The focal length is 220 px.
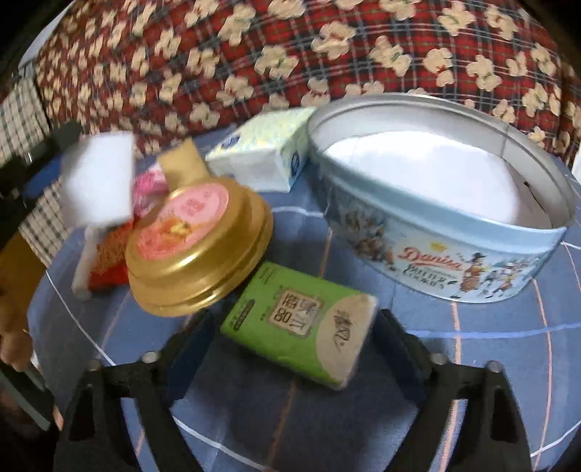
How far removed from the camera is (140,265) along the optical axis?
0.112 m

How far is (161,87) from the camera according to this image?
1.092 ft

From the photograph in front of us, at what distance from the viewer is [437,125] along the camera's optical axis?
229 millimetres

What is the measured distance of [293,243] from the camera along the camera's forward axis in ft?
0.566

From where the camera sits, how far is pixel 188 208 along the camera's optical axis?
14.1cm

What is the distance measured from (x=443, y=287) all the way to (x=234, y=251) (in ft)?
0.402

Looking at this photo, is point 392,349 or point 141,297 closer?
point 392,349

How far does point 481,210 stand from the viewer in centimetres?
14.6

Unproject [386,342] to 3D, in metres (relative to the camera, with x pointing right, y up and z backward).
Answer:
(0.043, -0.043, -0.091)

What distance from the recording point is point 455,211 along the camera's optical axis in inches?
2.89

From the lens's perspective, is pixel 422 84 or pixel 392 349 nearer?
pixel 392 349

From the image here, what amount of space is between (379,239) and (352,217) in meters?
0.021

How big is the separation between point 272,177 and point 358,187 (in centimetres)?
12.0

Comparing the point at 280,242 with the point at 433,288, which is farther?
the point at 280,242

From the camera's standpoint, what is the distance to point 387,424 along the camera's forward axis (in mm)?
78

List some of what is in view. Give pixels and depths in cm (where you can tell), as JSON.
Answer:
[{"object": "open light-blue cookie tin", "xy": [453, 254], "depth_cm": 8.8}, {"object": "gold tin", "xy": [195, 254], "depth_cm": 10.8}, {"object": "blue checked cloth", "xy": [484, 347]}, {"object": "green tissue pack", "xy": [301, 327], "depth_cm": 10.0}]

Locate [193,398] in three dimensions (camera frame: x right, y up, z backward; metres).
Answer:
(-0.061, -0.091, -0.104)

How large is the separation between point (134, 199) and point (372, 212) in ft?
0.848
